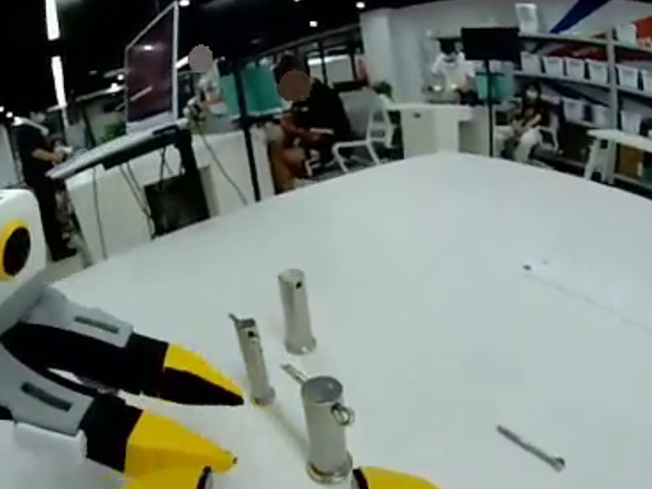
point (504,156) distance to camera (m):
3.87
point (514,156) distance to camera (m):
3.75
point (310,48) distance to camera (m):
5.48
